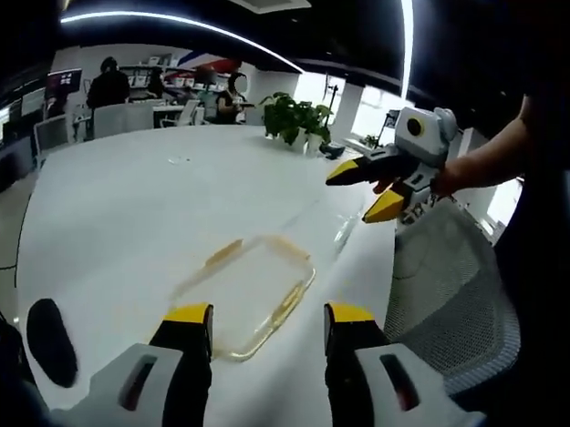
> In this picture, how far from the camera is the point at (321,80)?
Estimated at 195.4 in.
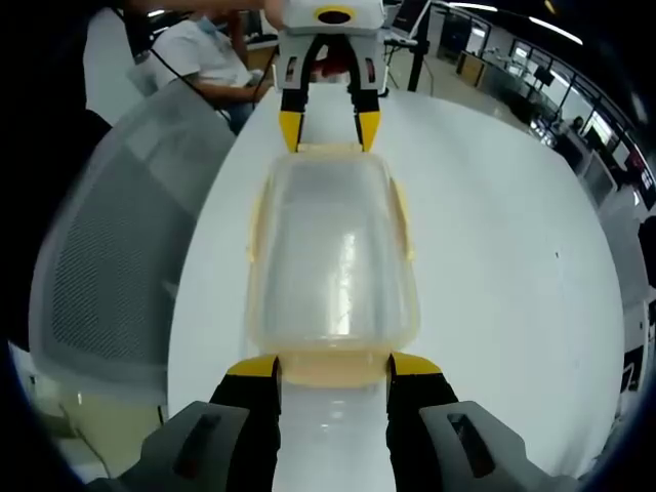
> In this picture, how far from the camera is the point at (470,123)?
Estimated at 15.8 in.
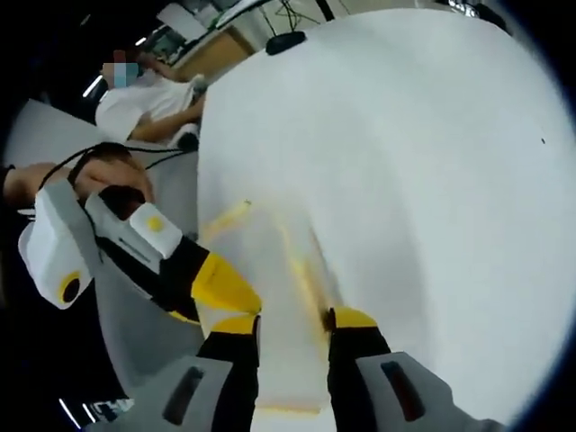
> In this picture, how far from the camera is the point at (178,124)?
Estimated at 23.2 in.
